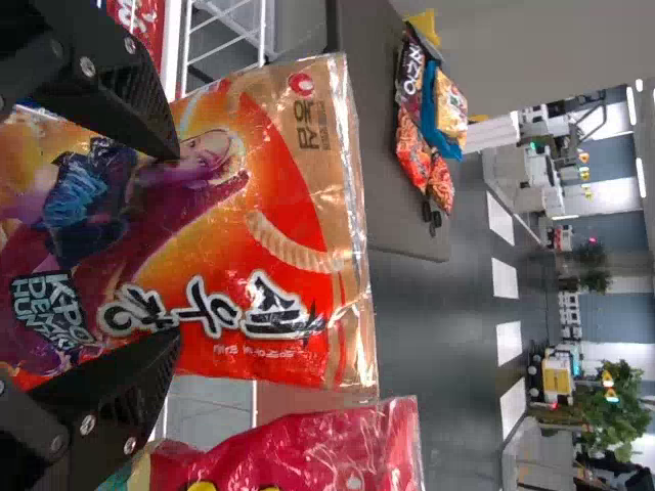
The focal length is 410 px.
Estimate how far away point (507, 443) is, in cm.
496.9
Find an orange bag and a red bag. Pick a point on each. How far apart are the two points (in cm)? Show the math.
Orange bag: at (292, 173), depth ≈ 15.9 cm
Red bag: at (328, 450), depth ≈ 17.2 cm
Gap in the image plane ≈ 11.8 cm
Depth gap = 17.2 − 15.9 = 1.3 cm
Straight-line distance = √(gap in the image plane² + depth gap²) = √(11.8² + 1.3²) = 11.9 cm
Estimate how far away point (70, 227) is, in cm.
17.0
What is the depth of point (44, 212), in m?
0.17
